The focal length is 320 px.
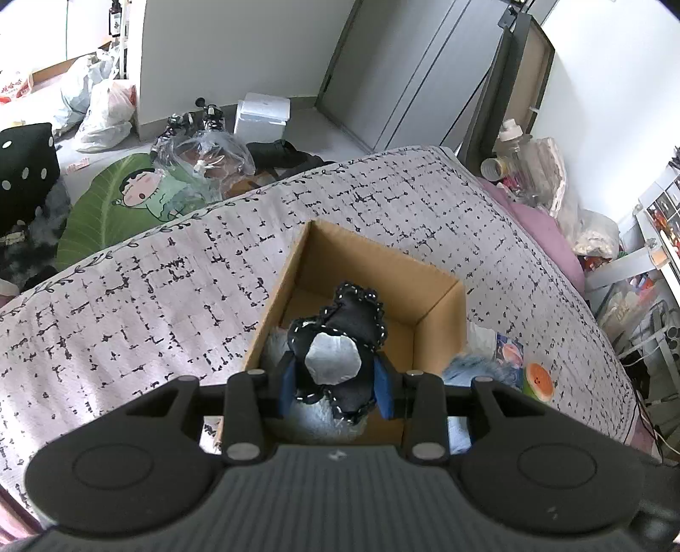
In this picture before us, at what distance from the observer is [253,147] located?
3.409ft

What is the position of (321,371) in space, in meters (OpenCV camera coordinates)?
(-0.006, 0.038, 0.133)

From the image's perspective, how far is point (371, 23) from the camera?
1.019 m

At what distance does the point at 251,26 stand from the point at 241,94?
32.7cm

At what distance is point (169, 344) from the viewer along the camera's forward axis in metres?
0.254

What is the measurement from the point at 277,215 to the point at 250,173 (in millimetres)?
722

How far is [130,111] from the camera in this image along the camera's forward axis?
856mm

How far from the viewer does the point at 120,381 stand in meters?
0.218

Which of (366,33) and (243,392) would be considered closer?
(243,392)

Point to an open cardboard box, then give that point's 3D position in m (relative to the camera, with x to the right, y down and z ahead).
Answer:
(438, 314), at (0.099, 0.030, 0.295)

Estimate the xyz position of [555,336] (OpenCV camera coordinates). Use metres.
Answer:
(0.358, 0.087, 0.420)

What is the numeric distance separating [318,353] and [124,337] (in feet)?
0.694

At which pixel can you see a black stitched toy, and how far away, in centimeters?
(340, 331), 14.3 centimeters

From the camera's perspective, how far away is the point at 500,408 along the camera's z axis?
72 mm

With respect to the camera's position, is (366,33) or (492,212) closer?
(492,212)

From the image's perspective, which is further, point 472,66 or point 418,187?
point 472,66

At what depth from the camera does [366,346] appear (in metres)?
0.141

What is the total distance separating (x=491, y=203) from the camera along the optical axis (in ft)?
1.777

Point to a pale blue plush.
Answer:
(315,418)

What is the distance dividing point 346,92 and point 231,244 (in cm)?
131.3
